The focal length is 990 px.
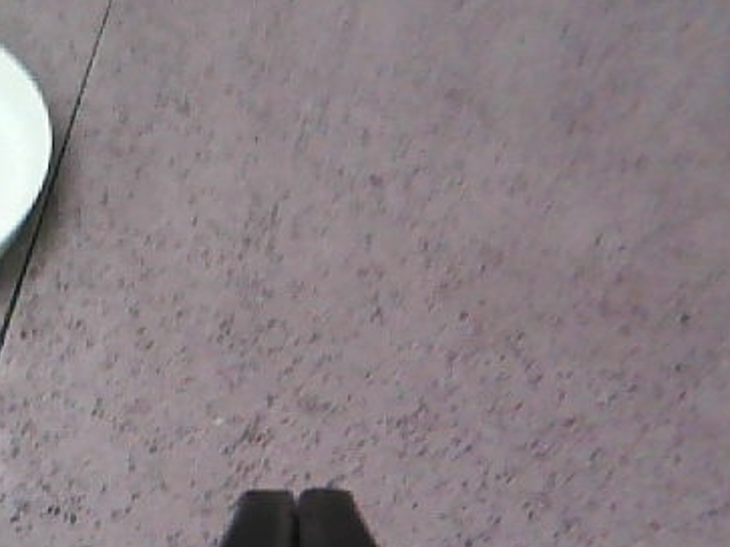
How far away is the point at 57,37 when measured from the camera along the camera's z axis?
42.0 centimetres

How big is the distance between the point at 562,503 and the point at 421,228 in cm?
11.9

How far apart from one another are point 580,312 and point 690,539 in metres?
0.090

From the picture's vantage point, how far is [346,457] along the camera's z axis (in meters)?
0.302

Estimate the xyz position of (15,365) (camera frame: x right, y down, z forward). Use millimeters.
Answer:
(-110, 29, 303)

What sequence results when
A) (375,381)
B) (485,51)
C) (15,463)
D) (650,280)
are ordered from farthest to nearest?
(485,51) → (650,280) → (375,381) → (15,463)

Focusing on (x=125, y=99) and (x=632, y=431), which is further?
(x=125, y=99)

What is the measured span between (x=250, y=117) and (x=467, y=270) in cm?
11.2

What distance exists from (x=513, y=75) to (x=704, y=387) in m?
0.173

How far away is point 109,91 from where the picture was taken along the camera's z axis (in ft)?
1.314

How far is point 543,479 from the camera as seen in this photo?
0.313m

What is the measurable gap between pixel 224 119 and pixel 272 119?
0.065 ft

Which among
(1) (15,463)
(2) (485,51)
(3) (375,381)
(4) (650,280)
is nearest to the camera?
(1) (15,463)

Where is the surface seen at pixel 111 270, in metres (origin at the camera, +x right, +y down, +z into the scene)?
(-0.088, -0.001, 0.337)

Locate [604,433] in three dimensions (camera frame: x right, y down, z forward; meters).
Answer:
(0.078, 0.052, 0.330)

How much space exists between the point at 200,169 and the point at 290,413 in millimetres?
116

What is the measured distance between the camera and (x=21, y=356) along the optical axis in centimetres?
30.6

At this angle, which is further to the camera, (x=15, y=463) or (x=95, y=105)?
(x=95, y=105)

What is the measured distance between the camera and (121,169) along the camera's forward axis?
371mm

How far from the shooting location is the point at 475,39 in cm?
46.9

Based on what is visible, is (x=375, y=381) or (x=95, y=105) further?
(x=95, y=105)

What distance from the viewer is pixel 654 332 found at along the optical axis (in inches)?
14.34

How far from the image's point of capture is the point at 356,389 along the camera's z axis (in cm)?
32.0
